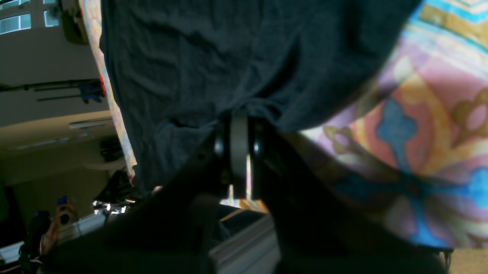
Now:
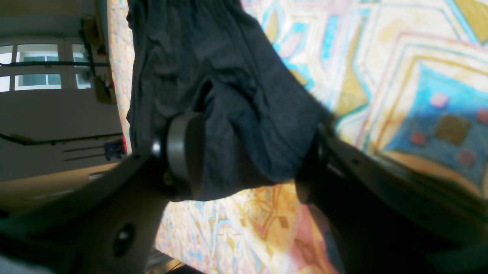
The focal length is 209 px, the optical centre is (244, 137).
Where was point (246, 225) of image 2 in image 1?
hidden
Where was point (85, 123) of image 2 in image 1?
[61, 67]
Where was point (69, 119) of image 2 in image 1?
[42, 61]
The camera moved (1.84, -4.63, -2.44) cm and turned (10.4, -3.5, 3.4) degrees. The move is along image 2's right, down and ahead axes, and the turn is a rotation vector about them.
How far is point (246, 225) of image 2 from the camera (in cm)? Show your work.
Match in image 1: hidden, so can't triangulate
Depth by eye ≈ 18.4 cm
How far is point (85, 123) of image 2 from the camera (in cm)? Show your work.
Match in image 1: (61, 67)
Lens distortion: small
With the camera's turn undone = (61, 67) rotated by (-10.4, 3.5, -3.4) degrees = (86, 119)
Disparity in y = 119 − 123 = -4 px, too small to triangulate
Depth by eye ≈ 225.0 cm
